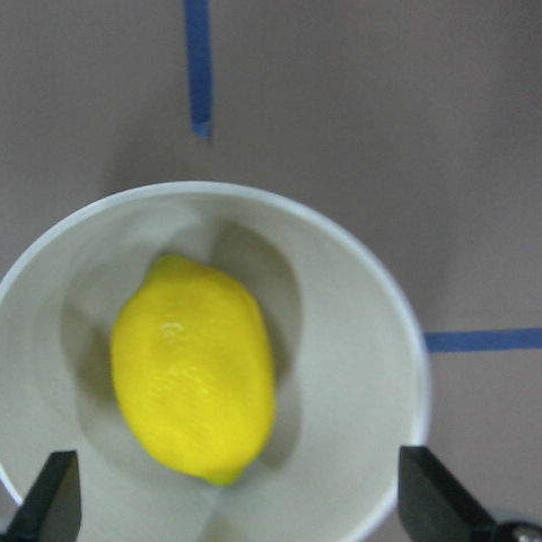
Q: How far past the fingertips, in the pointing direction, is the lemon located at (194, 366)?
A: Estimated 2.5 centimetres.
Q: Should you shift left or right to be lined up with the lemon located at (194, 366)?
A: My answer: left.
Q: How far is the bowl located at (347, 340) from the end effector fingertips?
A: roughly 7.7 centimetres
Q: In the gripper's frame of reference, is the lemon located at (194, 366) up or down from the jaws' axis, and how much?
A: You'd move 2.2 centimetres up.
